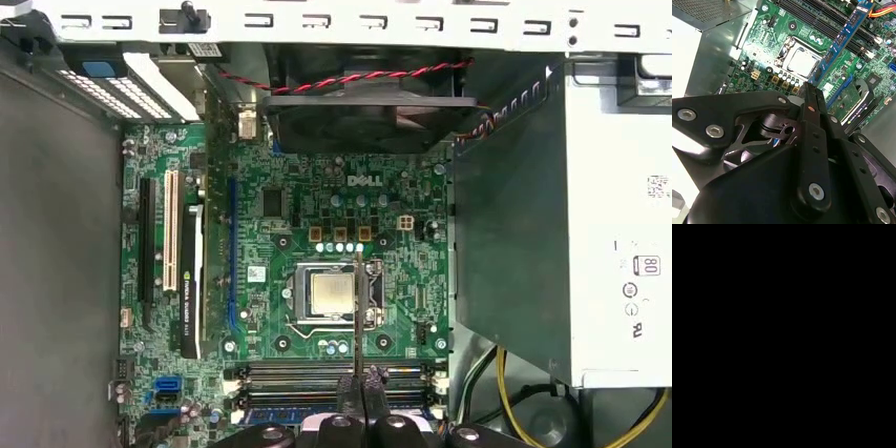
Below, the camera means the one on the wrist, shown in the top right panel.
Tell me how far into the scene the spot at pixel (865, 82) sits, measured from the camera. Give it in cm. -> 25.5 centimetres
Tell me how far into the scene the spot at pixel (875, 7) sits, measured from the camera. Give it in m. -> 0.223 metres
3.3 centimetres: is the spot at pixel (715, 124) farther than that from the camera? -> yep
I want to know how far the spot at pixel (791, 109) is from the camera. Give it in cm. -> 12.4 centimetres
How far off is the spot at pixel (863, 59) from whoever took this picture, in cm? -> 26.7 centimetres
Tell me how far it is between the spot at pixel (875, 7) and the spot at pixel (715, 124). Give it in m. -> 0.235 metres
